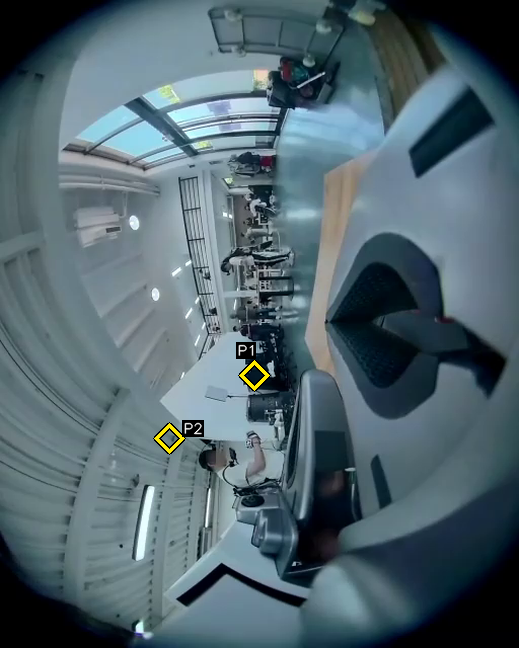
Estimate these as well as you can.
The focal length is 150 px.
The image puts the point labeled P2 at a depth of 2.3 m.
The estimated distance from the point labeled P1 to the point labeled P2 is 2.3 m.
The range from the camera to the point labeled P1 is 3.4 m.
